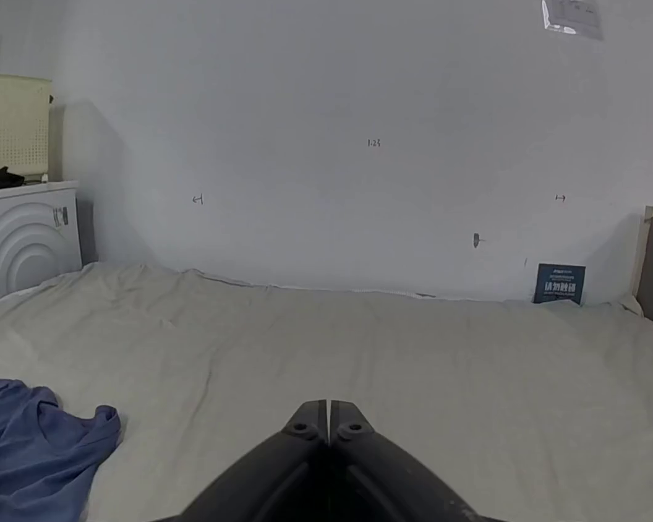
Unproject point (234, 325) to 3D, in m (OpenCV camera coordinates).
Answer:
(-0.216, 0.151, 0.796)

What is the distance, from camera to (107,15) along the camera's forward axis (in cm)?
117.5

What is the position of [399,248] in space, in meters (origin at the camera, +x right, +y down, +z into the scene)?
(0.234, -0.040, 1.106)

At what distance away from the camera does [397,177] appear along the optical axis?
1.060 m

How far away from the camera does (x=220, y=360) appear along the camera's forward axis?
0.635 meters

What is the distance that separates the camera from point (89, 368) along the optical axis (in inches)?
21.50

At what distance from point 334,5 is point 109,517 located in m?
1.364

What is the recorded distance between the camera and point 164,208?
1.299 metres

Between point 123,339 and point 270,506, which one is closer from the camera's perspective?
point 270,506

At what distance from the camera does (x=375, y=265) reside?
3.730 ft

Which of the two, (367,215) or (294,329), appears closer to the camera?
(294,329)

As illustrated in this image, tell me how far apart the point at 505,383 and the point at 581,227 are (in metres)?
0.716

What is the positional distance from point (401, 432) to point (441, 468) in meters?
0.085

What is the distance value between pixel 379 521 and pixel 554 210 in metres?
1.165

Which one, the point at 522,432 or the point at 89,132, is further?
the point at 89,132

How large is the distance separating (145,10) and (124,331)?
1.344 metres

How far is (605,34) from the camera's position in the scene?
0.760 metres

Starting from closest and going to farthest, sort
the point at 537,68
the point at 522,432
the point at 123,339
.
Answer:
the point at 522,432 → the point at 123,339 → the point at 537,68

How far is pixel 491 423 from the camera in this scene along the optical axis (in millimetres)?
457

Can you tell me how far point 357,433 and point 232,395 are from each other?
498 mm

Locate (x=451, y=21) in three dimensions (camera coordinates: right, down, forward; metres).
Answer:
(0.395, -0.759, 0.900)

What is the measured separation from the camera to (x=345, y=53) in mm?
1007

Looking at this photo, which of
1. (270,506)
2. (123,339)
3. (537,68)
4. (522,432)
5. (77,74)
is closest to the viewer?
(270,506)
